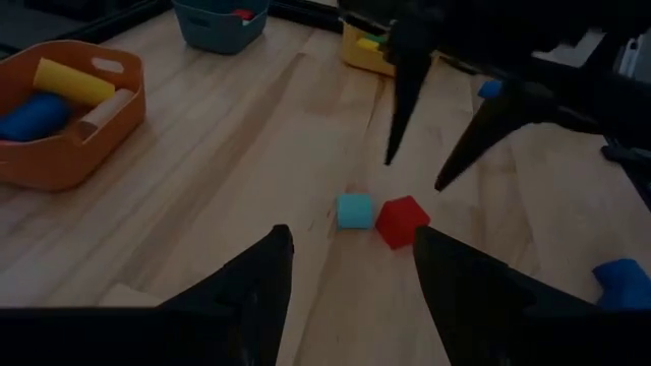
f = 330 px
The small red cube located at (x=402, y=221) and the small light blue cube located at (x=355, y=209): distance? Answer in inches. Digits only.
1.7
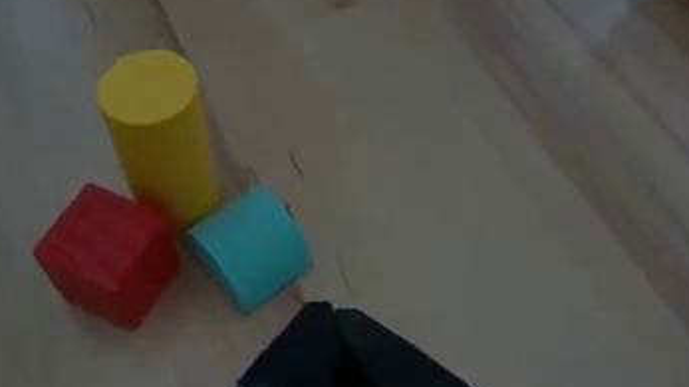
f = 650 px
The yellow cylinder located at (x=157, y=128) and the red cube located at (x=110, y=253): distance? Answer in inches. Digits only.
1.6
